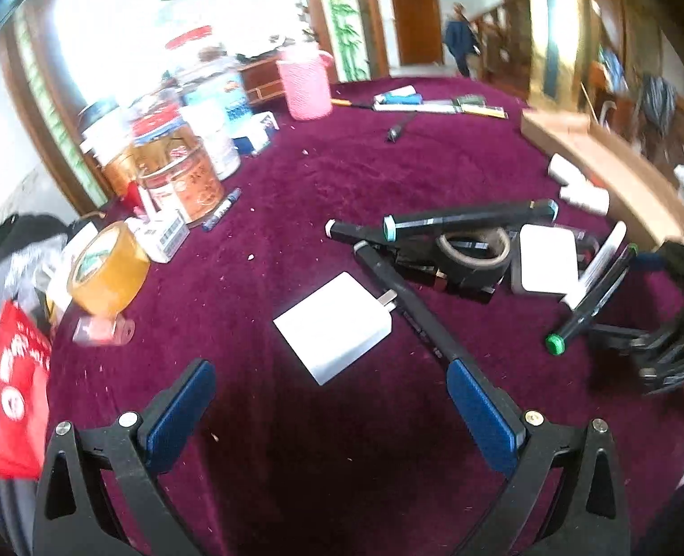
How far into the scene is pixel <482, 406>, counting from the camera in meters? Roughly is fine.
0.08 meters.
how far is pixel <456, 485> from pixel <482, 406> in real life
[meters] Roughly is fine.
0.08 meters.
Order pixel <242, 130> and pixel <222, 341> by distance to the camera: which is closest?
Pixel <222, 341>.
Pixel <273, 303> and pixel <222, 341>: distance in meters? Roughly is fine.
0.05 meters.
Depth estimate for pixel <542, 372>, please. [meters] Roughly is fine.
0.14 meters.
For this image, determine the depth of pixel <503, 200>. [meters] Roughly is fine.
0.24 meters.
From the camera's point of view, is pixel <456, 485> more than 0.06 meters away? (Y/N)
Y.
